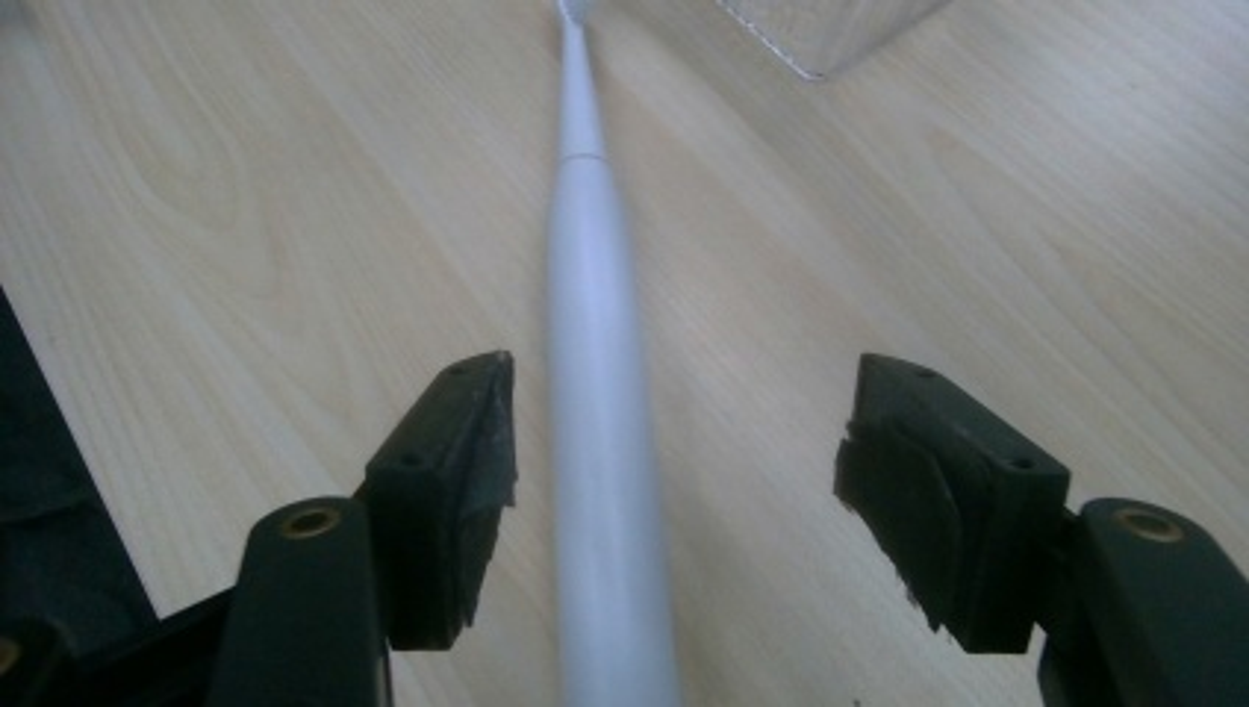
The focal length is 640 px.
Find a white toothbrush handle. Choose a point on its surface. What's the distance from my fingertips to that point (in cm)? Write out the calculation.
Where the fingertips would meet: at (674, 390), depth ≈ 11.2 cm
White toothbrush handle: at (617, 652), depth ≈ 13.9 cm
Ahead = object depth - fingertip depth = 13.9 - 11.2 = 2.7 cm
Right of the fingertips ≈ -1.0 cm
Down from the fingertips ≈ 5.9 cm
Straight-line distance = sqrt(ahead^2 + right^2 + down^2) = sqrt(2.7^2 + (-1.0)^2 + 5.9^2) = 6.6 cm
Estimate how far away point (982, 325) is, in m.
0.180
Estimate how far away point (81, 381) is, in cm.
17.8
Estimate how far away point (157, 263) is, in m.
0.192
